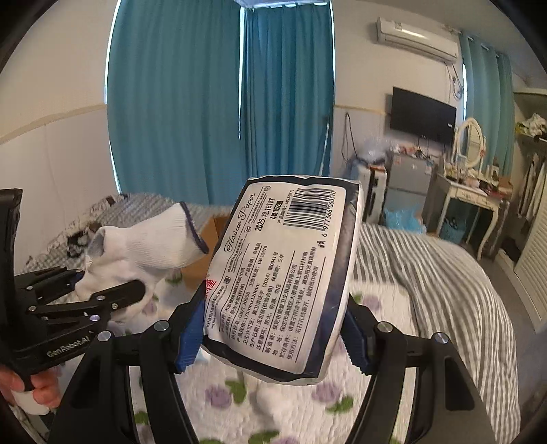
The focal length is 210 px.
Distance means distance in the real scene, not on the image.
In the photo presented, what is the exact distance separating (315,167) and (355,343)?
215.5cm

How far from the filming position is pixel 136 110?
2.678 ft

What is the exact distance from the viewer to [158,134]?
103.4 centimetres

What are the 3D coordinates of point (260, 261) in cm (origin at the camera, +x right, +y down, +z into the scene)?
(-0.6, 1.5, 9.7)

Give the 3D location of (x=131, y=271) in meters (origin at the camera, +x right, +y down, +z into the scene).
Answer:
(-0.127, 0.038, 0.156)

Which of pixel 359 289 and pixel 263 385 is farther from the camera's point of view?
pixel 359 289

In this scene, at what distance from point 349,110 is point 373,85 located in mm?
373

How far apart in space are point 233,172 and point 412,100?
189.8cm

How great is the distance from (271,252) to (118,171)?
3.582 feet

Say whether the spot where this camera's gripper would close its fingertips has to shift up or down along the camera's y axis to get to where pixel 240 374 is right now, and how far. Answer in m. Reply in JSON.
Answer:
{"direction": "down", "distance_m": 0.191}

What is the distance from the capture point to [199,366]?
0.913ft

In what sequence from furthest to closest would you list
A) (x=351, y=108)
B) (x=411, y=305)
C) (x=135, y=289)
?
(x=351, y=108) → (x=411, y=305) → (x=135, y=289)

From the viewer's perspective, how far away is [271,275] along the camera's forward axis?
93 millimetres

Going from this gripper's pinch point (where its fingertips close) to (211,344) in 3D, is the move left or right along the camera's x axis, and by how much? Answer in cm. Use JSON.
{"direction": "left", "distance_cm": 3.0}

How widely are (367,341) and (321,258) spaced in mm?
41

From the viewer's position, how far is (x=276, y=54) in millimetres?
1609

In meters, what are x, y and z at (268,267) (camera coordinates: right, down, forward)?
(-0.002, 0.018, 0.095)

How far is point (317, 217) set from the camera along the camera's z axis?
0.099 meters

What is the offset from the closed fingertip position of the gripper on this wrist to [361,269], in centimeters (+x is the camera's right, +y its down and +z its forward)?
(20.8, 5.8, 32.9)

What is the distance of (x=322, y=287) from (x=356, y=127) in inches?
81.14

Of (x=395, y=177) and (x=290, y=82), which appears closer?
(x=395, y=177)

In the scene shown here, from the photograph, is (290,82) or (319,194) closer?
(319,194)

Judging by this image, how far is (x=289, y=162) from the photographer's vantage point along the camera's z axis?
213.7 cm

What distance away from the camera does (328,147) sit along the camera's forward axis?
6.313 ft

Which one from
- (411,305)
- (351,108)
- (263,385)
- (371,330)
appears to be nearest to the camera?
(371,330)

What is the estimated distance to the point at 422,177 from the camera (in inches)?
54.56

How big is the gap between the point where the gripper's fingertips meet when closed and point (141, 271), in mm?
124
